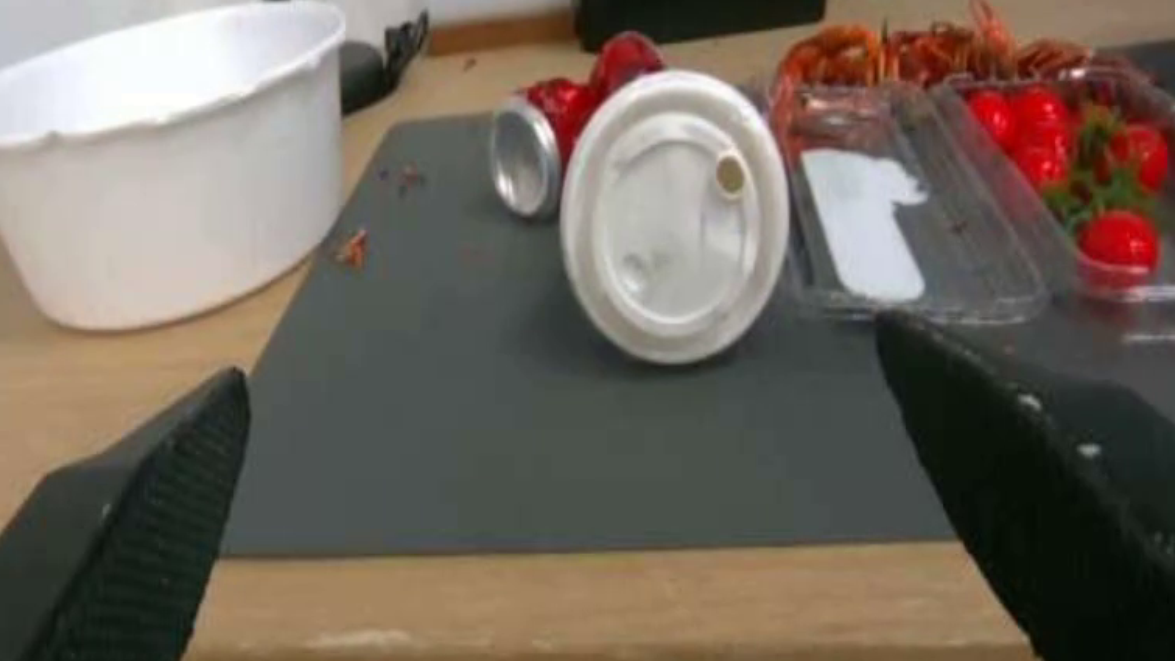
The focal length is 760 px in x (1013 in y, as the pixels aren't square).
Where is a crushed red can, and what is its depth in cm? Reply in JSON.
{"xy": [539, 123], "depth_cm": 42.0}
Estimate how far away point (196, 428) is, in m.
0.100
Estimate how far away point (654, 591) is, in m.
0.237
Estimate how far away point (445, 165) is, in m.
0.539
